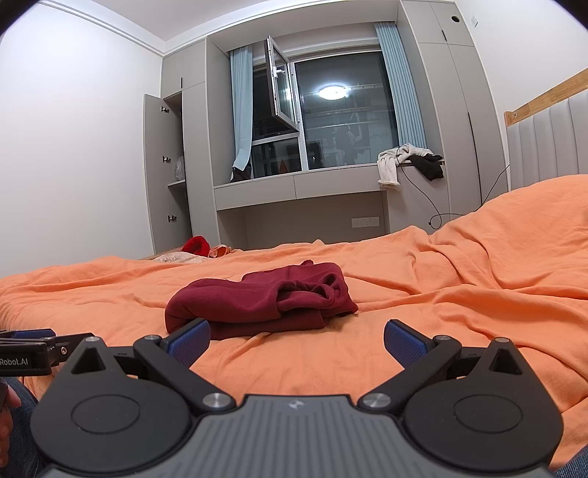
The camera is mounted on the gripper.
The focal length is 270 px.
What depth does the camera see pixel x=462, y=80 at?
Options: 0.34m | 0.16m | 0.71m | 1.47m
1.47m
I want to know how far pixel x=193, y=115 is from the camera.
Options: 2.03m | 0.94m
2.03m
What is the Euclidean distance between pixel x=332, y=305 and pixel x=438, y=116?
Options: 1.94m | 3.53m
1.94m
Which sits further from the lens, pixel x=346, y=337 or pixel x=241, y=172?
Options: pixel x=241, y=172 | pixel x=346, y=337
pixel x=241, y=172
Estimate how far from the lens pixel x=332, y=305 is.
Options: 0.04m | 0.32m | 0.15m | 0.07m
0.32m
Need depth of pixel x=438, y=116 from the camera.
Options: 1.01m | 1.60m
1.60m
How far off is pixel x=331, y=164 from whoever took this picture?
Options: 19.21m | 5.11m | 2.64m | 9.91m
2.64m
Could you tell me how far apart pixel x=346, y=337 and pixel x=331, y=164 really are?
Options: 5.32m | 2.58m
2.58m
